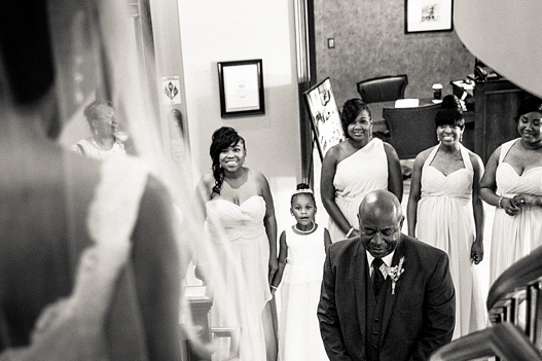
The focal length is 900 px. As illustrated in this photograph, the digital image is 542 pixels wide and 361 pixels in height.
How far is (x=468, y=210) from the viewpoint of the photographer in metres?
5.75

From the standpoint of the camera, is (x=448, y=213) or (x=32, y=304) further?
(x=448, y=213)

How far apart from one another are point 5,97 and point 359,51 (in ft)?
40.8

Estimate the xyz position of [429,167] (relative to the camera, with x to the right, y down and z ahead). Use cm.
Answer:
(103, -9, 579)

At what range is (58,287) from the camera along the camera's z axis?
4.11 feet

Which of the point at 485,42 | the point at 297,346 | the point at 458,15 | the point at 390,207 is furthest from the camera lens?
the point at 297,346

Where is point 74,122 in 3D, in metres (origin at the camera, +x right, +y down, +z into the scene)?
(-0.30, -0.09, 1.40)

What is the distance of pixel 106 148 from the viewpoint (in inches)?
67.9

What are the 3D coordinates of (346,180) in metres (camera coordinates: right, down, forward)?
(0.49, 0.00, 5.86)

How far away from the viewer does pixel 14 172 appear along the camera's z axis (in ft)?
4.09

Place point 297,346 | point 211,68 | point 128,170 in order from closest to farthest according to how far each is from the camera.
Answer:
point 128,170, point 297,346, point 211,68

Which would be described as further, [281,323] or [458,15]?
[281,323]

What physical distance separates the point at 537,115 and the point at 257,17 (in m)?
2.45

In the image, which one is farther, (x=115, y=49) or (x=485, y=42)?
(x=485, y=42)

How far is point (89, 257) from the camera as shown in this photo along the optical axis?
1.23 m

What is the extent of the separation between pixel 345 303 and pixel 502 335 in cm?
192

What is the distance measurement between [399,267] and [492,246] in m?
2.07

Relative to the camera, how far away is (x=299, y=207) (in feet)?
17.6

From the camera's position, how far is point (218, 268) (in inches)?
59.3

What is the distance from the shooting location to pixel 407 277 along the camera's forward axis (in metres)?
3.79

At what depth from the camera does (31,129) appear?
50.2 inches

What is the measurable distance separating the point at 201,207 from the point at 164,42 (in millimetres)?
5366

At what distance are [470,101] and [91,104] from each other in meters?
8.85
